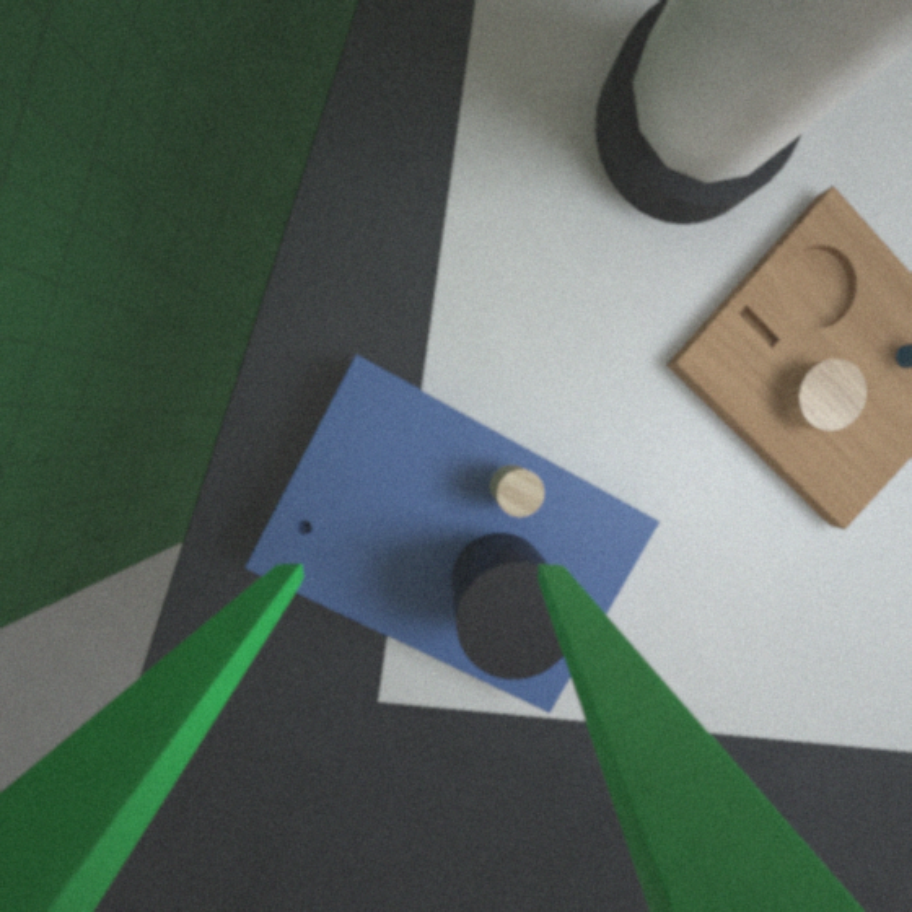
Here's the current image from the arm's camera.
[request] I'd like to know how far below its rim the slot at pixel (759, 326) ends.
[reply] roughly 4 millimeters
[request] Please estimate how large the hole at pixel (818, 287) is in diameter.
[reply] roughly 40 millimeters
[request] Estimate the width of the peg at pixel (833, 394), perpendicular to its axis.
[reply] roughly 34 millimeters
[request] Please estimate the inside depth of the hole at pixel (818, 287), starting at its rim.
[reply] roughly 4 millimeters
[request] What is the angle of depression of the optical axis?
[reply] roughly 84°
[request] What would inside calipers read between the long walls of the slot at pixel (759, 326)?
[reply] roughly 6 millimeters
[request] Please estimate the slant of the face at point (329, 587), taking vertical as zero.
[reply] roughly 90°
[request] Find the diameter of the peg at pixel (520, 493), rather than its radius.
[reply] roughly 19 millimeters
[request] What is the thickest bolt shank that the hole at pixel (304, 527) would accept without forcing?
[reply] roughly 7 millimeters
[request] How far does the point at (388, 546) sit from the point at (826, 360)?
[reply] roughly 222 millimeters
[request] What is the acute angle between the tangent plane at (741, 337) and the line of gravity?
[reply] roughly 90°
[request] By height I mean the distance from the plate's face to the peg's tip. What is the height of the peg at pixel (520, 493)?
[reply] roughly 19 millimeters
